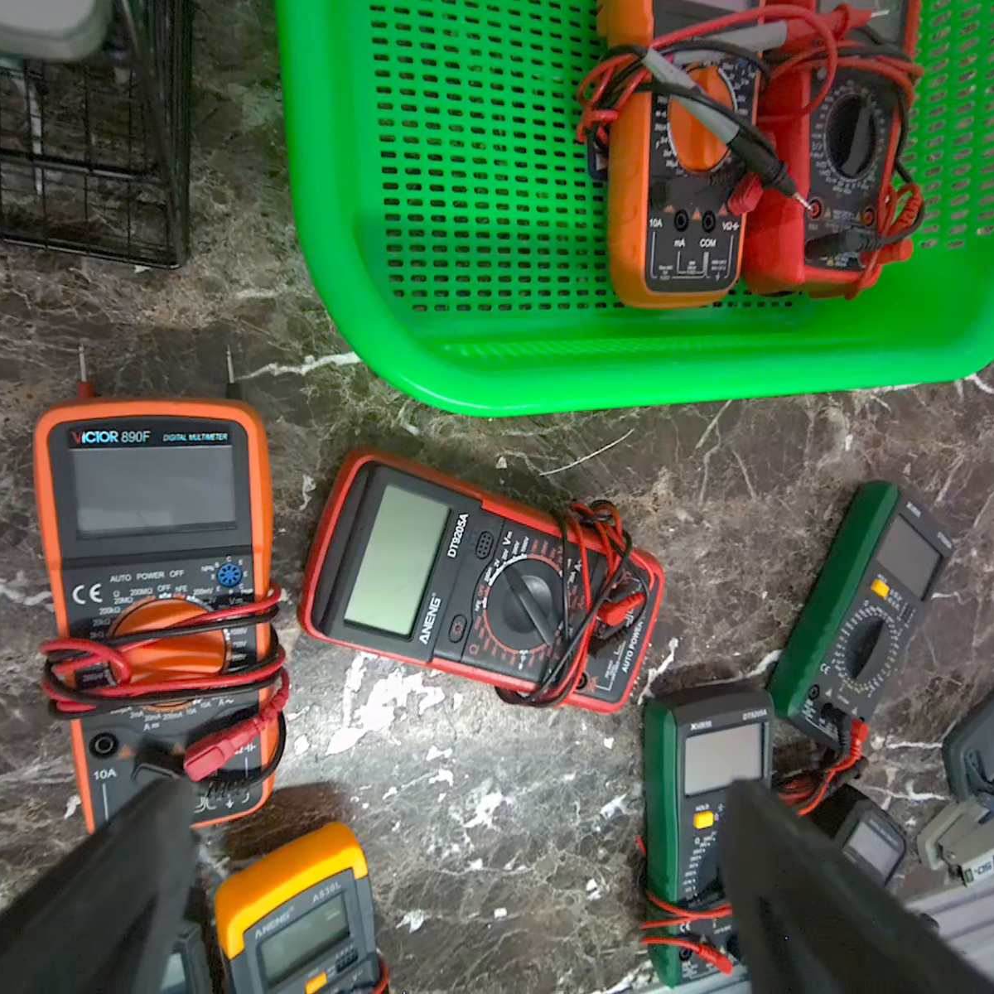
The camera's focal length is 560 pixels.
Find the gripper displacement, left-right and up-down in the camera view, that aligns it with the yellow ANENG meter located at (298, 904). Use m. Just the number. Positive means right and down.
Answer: (-0.072, 0.183)
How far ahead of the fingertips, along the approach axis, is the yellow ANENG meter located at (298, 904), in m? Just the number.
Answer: 0.085
